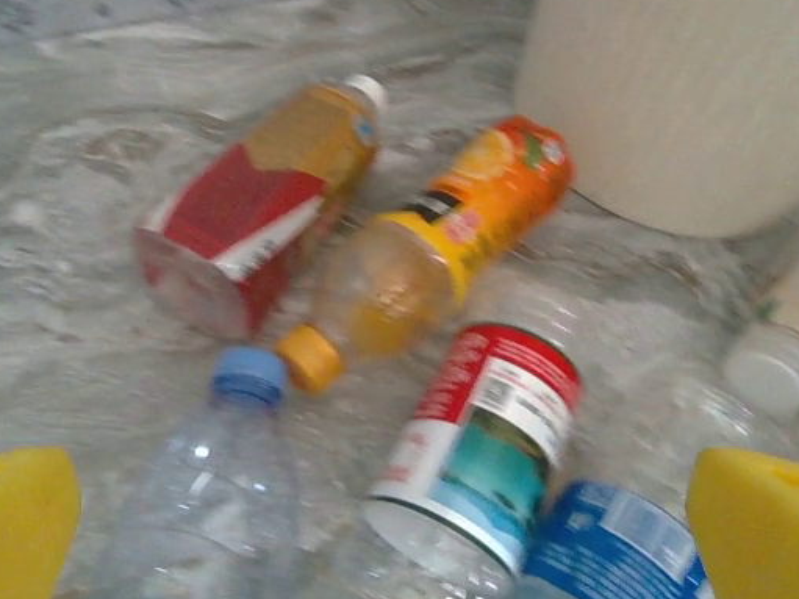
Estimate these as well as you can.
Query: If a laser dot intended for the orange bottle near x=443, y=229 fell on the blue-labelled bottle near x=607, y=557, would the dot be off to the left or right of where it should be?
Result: right
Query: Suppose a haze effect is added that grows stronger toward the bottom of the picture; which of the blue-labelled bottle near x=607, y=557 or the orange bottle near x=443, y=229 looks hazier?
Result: the blue-labelled bottle
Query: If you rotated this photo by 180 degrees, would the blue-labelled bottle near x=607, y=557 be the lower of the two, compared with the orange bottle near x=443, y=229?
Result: no
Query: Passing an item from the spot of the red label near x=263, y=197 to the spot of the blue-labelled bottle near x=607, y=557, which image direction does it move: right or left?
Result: right
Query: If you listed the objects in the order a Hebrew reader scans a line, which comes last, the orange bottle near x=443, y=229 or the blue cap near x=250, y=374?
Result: the blue cap
